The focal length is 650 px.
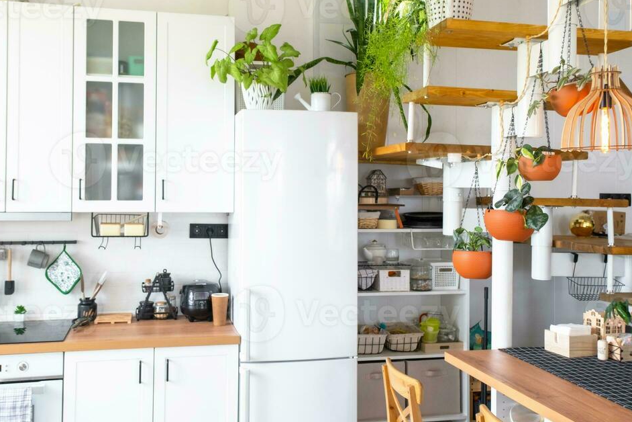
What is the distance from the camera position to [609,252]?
3097 mm

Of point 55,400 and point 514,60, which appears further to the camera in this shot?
point 514,60

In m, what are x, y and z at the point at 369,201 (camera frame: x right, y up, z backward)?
(0.30, 0.05, -3.70)

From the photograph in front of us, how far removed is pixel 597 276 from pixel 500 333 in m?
0.78

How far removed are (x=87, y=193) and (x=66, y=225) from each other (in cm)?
38

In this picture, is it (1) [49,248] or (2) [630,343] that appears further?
(1) [49,248]

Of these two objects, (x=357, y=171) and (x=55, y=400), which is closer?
(x=55, y=400)

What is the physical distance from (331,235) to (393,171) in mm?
961

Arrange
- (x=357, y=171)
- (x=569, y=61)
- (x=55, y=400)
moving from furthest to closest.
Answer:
1. (x=357, y=171)
2. (x=55, y=400)
3. (x=569, y=61)

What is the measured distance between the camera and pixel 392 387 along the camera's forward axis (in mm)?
2723

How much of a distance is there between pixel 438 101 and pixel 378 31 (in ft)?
2.22

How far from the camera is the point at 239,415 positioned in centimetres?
316

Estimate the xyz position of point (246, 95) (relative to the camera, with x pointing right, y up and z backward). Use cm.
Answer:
(-35, 58, -320)

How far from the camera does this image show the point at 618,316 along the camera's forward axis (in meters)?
2.63

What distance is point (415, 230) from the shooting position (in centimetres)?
374

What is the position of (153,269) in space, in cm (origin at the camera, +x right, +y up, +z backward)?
(-90, -32, -360)

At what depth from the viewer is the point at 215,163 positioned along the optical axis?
3.35m

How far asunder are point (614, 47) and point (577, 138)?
31.6 inches

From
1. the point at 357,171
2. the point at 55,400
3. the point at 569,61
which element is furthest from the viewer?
the point at 357,171

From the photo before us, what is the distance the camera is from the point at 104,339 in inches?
119

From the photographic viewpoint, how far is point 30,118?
10.3 feet

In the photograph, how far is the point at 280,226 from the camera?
10.2ft

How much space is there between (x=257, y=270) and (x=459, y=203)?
1.03 meters
